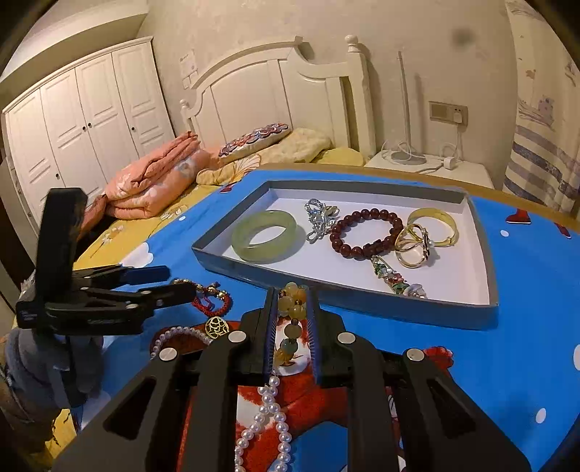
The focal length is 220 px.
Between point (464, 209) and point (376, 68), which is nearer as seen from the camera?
point (464, 209)

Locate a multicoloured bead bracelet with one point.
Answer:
(292,309)

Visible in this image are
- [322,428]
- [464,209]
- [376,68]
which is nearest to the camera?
[322,428]

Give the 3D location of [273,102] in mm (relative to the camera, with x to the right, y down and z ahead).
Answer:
(-100, -767, 1077)

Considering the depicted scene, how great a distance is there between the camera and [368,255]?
20.4 cm

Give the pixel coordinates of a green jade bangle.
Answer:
(265,236)

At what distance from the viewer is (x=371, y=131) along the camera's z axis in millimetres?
889

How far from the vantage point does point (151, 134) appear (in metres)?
1.708

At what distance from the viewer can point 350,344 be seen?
0.226 feet

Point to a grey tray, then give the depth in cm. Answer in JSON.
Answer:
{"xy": [363, 296], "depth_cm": 14.9}

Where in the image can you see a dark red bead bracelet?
[366,232]

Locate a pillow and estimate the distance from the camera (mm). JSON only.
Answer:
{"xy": [257, 140], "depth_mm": 902}

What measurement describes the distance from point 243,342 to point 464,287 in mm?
186

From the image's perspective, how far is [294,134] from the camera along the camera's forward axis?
0.984 meters

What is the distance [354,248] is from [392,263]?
0.039m

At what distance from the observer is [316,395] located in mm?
120

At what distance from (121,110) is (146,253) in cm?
212.8

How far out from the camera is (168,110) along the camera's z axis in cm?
175.0

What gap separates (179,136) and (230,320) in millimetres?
1271

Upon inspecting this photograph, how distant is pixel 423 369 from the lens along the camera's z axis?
53 mm

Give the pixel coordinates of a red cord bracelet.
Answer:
(214, 301)

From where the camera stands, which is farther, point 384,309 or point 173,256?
point 173,256

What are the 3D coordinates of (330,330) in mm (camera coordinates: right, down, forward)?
(15, 35, 80)
